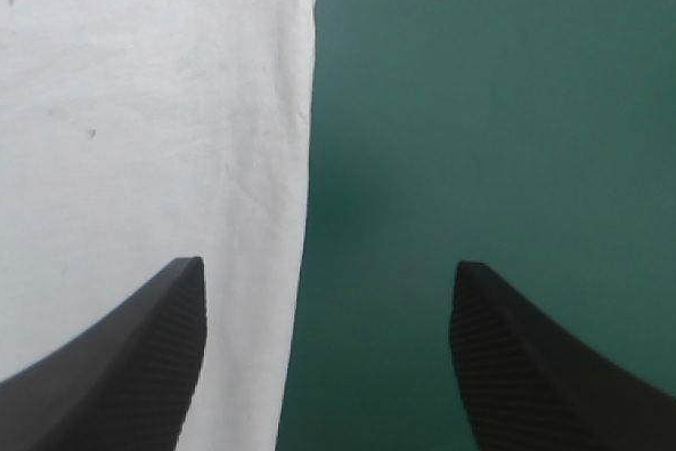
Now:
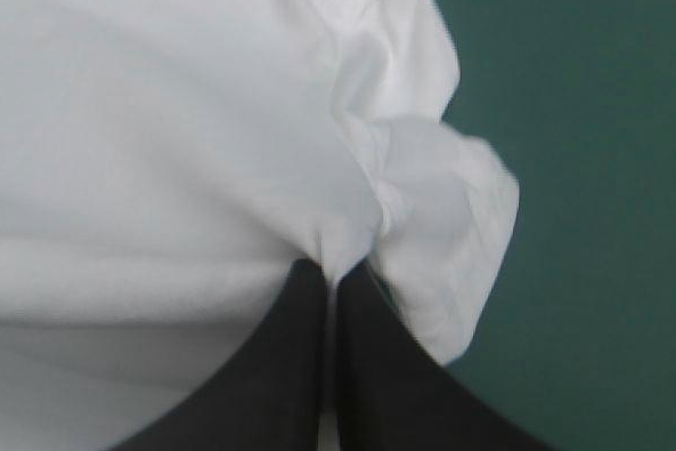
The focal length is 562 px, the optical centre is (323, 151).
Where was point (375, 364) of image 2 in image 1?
on the gripper
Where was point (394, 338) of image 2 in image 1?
on the gripper
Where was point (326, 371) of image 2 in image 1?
on the gripper
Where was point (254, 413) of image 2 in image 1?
on the gripper
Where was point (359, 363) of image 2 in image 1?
on the gripper
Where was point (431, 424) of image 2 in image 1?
on the gripper
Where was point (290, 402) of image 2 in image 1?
on the gripper
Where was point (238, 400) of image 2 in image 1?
on the gripper
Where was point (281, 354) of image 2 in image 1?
on the gripper
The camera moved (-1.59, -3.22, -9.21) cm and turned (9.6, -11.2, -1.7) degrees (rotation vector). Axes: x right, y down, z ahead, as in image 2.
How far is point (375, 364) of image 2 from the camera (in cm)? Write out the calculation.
Match in image 1: it moves with the camera, so can't triangulate
Depth ≈ 7.9 cm
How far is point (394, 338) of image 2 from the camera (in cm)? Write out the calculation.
Match in image 1: it moves with the camera, so can't triangulate
Depth ≈ 8.7 cm
